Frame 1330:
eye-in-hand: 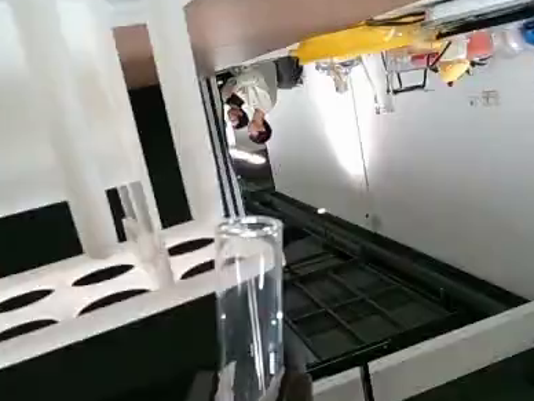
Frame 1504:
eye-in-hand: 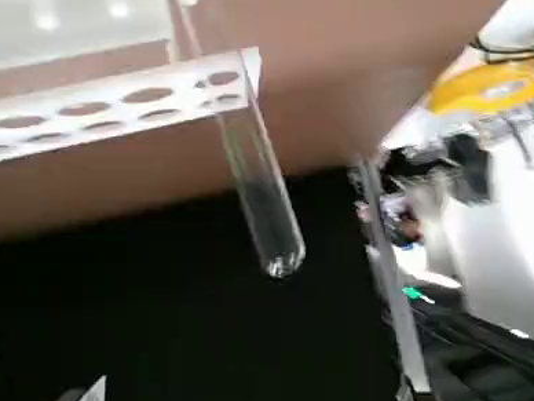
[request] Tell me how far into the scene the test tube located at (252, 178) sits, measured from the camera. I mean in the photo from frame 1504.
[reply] about 23 centimeters
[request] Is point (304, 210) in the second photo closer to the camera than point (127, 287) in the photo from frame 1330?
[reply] no
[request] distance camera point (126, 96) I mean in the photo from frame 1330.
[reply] about 16 centimeters
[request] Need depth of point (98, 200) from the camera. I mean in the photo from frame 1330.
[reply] about 14 centimeters
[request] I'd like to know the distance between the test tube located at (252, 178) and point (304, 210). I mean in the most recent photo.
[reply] about 117 centimeters
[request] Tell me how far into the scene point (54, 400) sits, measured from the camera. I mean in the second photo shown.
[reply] about 137 centimeters
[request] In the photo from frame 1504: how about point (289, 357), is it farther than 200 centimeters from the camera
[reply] no
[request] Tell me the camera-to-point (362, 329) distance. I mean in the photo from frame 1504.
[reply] about 136 centimeters
